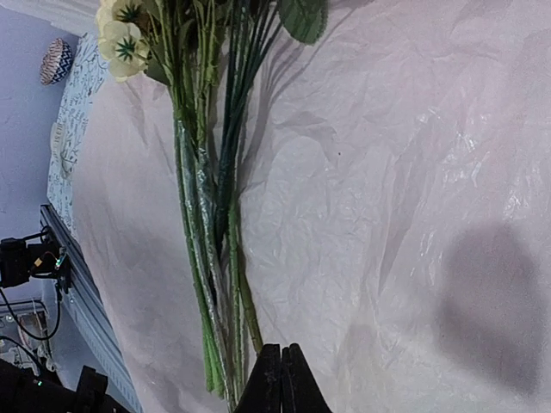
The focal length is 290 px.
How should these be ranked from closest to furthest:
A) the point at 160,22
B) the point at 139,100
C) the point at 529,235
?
the point at 529,235, the point at 160,22, the point at 139,100

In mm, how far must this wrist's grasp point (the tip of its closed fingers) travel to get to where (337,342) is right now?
79

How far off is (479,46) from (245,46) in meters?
0.139

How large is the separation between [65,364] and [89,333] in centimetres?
35.6

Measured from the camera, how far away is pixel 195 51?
0.594ft

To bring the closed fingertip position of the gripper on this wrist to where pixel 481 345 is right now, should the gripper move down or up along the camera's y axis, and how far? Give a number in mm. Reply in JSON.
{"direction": "down", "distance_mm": 20}

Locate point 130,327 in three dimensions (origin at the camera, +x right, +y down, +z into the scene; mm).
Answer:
(-173, 145, 297)

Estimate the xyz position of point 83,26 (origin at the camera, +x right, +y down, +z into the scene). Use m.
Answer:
(-0.302, -0.280, 0.330)

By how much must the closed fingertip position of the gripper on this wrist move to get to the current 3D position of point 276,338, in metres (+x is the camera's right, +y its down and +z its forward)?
(-0.001, 0.037, 0.089)

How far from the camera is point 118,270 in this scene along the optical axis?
30.8cm

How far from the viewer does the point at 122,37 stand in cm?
19.4

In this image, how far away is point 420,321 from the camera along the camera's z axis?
13.2 cm

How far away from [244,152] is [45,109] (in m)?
0.694

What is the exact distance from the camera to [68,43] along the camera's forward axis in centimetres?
48.7

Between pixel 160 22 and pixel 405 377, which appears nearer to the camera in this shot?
pixel 405 377

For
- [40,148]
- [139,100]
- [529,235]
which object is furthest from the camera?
[40,148]

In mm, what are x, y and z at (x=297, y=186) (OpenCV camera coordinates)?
(12, -11, 175)

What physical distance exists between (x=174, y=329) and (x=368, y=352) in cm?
18.0

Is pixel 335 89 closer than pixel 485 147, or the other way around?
pixel 485 147

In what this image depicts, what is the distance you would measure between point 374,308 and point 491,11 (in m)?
0.180

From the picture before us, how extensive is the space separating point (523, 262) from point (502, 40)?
11.4 centimetres

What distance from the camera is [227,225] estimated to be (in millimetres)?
193

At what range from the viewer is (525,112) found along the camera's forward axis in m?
0.102

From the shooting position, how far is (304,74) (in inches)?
6.67

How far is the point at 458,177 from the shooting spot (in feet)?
0.408

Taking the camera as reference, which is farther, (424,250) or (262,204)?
(262,204)

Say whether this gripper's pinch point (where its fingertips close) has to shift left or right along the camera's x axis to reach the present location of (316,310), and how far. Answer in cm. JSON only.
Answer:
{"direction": "right", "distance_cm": 2.2}
